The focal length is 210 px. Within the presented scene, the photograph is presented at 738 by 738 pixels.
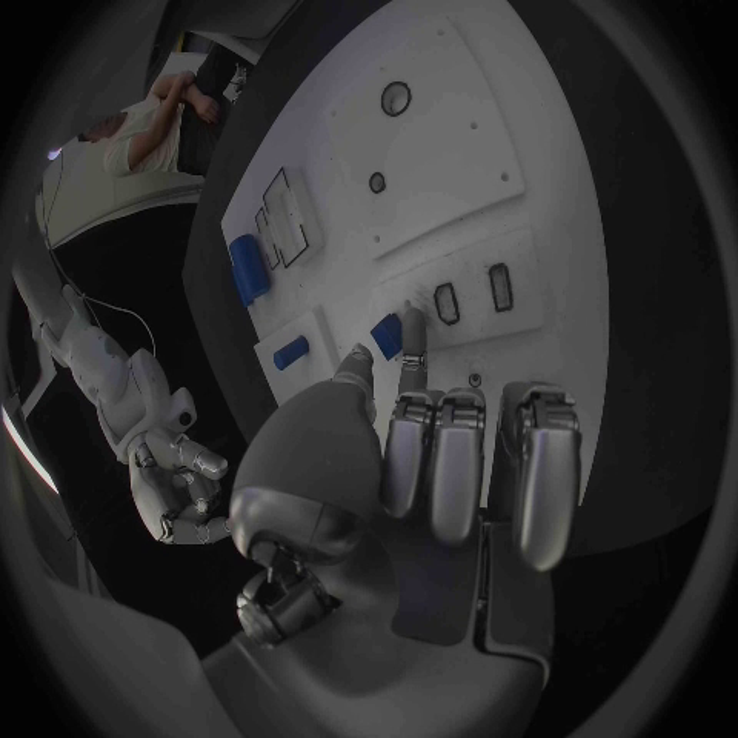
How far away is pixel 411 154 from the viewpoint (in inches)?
4.11

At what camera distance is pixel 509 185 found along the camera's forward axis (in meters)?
0.085

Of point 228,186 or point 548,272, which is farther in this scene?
point 228,186

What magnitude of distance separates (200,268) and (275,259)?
29.1 centimetres

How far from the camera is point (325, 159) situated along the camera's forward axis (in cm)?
13.9

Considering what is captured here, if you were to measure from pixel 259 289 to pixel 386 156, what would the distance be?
0.169 metres

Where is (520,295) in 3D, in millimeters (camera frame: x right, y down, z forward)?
(91, -36, 105)

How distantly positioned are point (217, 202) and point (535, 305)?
0.410 metres

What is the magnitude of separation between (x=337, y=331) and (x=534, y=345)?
0.163 meters

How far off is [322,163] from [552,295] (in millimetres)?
192

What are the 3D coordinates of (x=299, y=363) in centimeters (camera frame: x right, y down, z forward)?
(-7.8, -0.6, 21.9)

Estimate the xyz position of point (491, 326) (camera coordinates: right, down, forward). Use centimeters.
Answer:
(7.7, -2.3, 12.1)

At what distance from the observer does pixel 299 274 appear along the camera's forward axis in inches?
7.63

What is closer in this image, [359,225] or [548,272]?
[548,272]

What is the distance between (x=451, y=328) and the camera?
13.5 centimetres

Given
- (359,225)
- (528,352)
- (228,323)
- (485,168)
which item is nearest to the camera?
(485,168)

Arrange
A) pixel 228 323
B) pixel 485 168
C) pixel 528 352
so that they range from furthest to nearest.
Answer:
pixel 228 323 > pixel 528 352 > pixel 485 168

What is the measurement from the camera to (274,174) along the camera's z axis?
0.167 m

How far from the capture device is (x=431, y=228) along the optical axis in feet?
0.385

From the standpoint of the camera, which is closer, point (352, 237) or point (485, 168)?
point (485, 168)

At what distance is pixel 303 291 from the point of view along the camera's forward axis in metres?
0.198

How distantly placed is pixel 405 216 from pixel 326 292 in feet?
0.304

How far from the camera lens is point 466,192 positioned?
99mm
